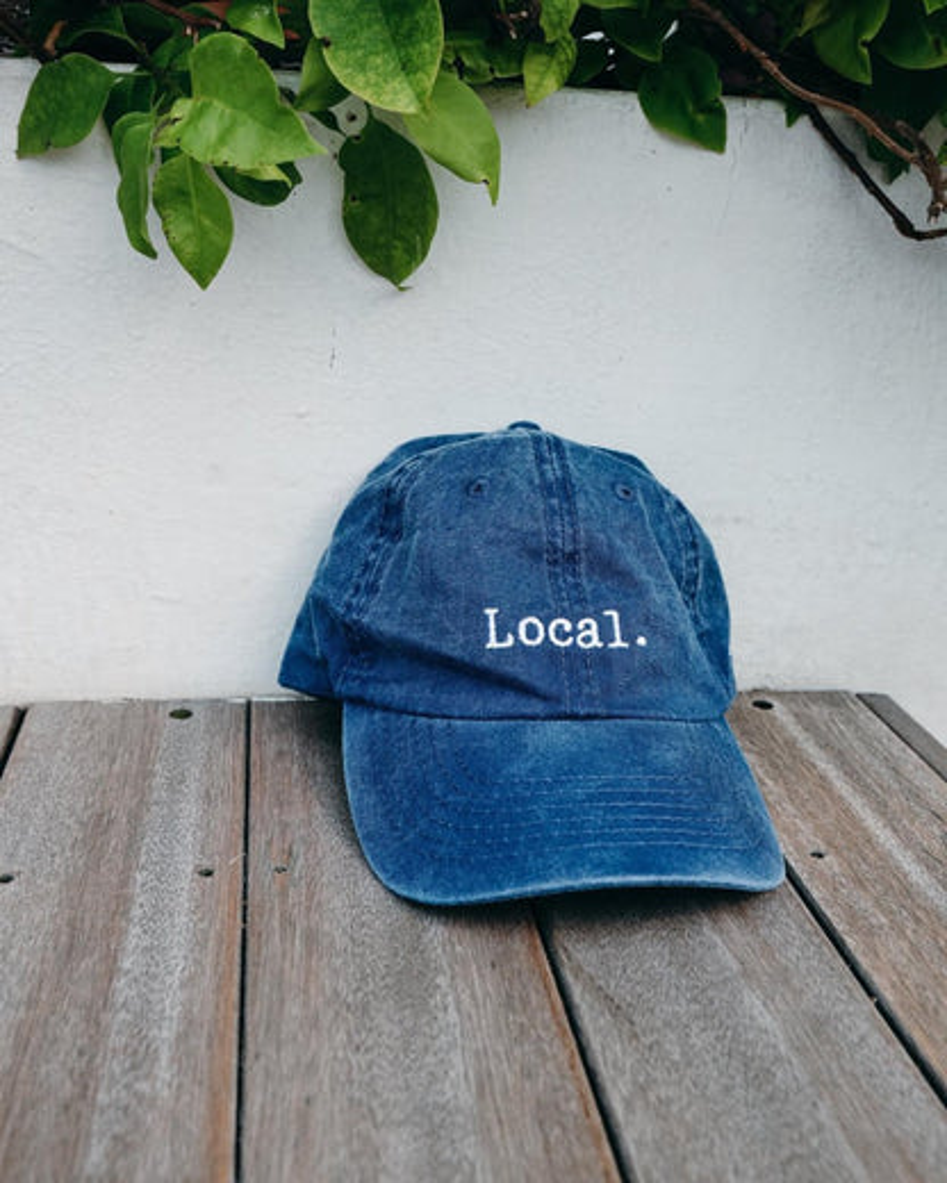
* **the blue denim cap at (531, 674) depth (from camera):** 78 cm
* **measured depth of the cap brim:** 74 cm
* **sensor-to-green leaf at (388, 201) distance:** 85 cm
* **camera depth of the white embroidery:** 79 cm
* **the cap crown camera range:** 80 cm
